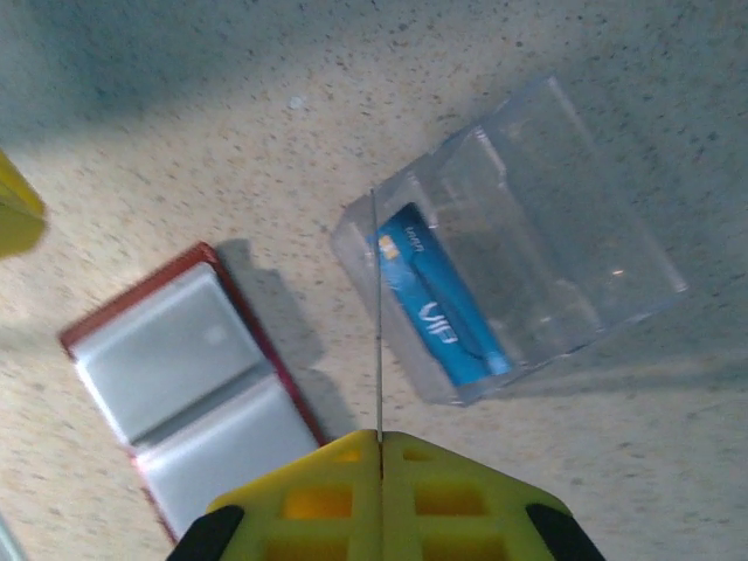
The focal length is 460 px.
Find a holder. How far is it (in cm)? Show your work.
Position in the image: (175, 374)
Edge pixels: (116, 435), (271, 341)
Size in pixels = sqrt((271 - 116)^2 + (435 - 341)^2) = 181 px
True size: about 10.1 cm
Depth = focal length * true size / size in pixels = 460 * 10.1 / 181 = 25.7 cm
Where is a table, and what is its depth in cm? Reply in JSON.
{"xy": [175, 140], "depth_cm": 25.9}
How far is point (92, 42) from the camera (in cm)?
26.4
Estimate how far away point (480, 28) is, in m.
0.24
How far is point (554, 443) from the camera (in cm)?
23.9
